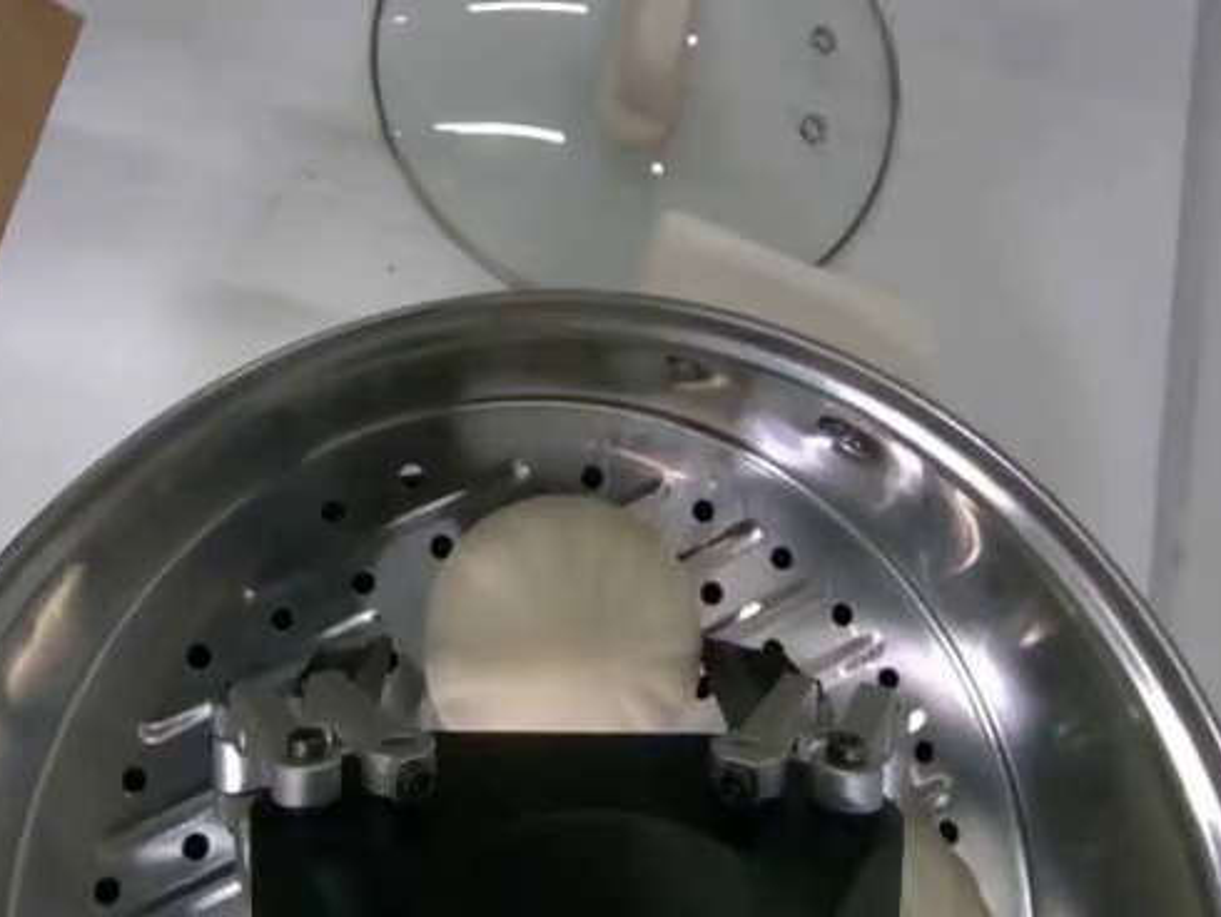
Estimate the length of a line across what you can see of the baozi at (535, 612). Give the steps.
Physical size ≈ 8.1 cm
Endpoints: (424, 612), (701, 612)
Size in the image = 701 - 424 = 277 px
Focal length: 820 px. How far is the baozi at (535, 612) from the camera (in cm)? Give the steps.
Distance = focal length × physical size / size in the image = 820 × 8.1 / 277 = 24.0 cm
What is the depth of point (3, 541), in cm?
37.3
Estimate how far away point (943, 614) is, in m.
0.237
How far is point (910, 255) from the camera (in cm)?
43.6
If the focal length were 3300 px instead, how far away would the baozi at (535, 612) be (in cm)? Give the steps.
Distance = focal length × physical size / size in the image = 3300 × 8.1 / 277 = 96.5 cm
